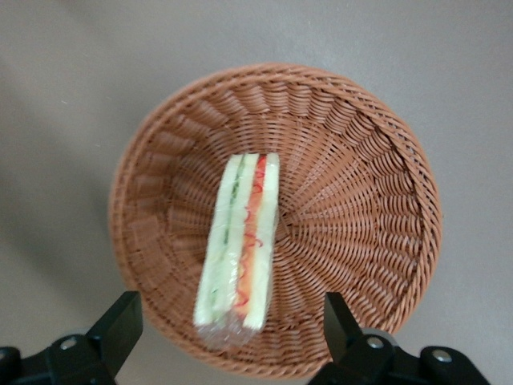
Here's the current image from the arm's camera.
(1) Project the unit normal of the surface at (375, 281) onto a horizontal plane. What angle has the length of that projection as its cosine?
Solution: Approx. 35°
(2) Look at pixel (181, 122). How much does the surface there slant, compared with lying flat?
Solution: Approx. 57°
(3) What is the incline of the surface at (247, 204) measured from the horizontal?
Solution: Approx. 44°
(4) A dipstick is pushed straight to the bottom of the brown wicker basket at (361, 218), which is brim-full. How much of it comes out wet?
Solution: Approx. 4 cm
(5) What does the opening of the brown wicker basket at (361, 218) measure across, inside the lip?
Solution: Approx. 27 cm
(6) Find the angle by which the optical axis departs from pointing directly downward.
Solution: Approx. 12°
